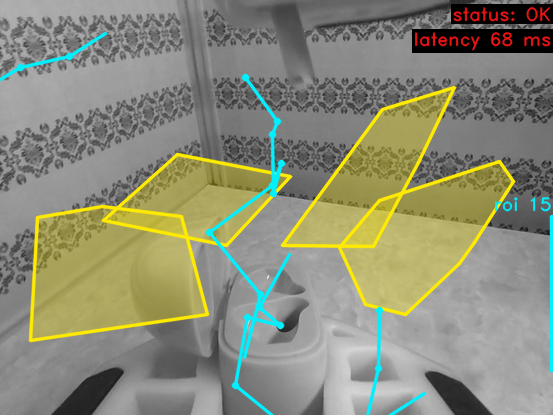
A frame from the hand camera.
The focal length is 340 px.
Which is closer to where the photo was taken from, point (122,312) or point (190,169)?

point (122,312)

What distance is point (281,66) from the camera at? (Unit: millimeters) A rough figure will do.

693

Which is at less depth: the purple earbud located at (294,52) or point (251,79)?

purple earbud located at (294,52)

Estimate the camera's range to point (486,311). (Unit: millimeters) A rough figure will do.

436

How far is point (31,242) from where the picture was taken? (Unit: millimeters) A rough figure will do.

498

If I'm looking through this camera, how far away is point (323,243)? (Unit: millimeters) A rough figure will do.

588

